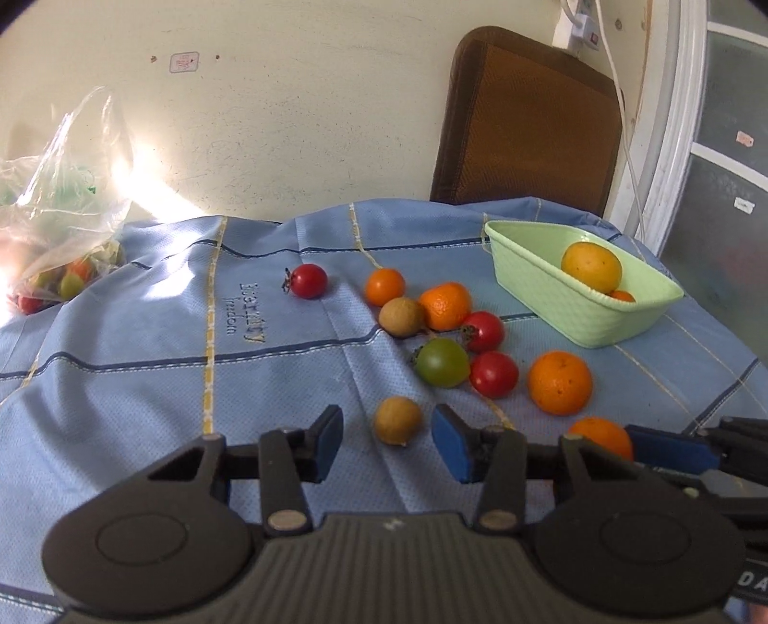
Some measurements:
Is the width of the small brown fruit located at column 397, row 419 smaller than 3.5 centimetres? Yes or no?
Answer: Yes
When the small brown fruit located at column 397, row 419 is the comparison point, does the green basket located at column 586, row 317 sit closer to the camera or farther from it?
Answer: Farther
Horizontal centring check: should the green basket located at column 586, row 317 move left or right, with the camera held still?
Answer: Left
